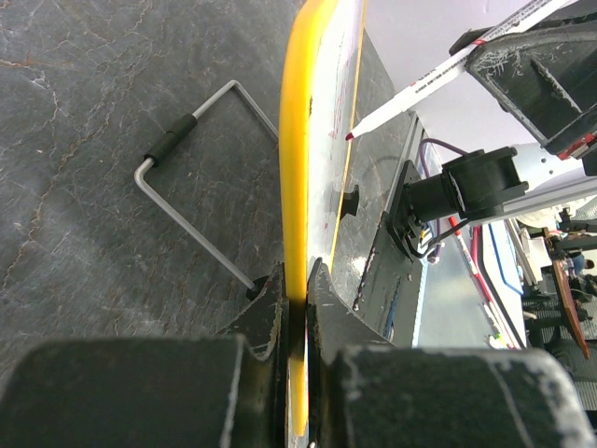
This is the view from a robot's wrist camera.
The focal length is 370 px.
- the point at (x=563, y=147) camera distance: 21.2cm
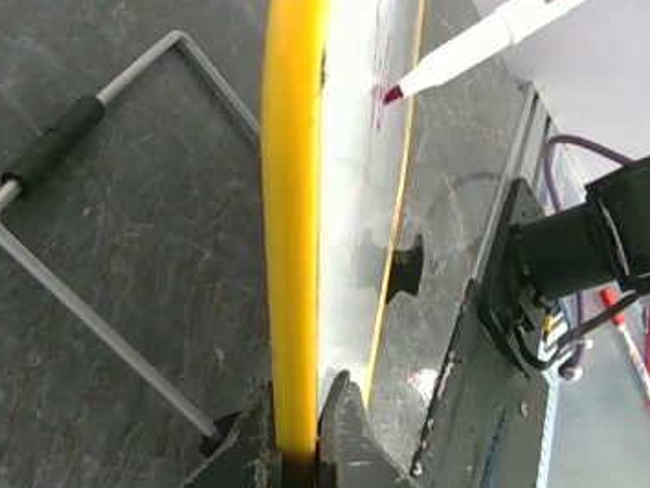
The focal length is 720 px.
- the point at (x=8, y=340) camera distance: 21.1cm
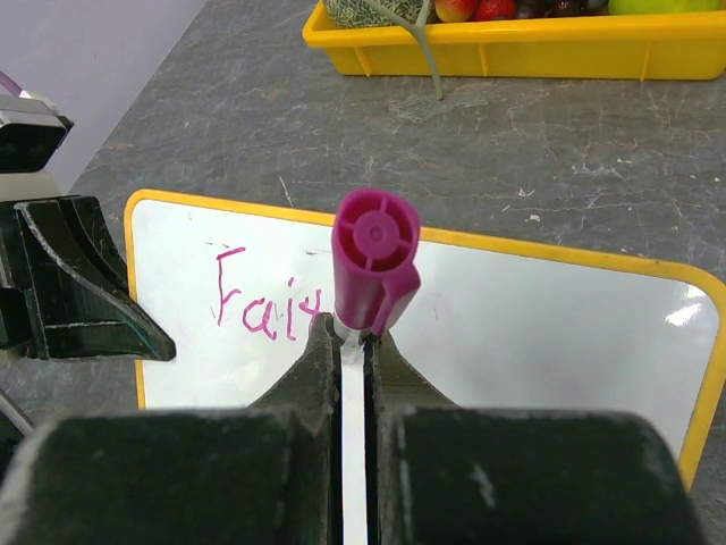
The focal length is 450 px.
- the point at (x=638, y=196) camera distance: 31.1cm
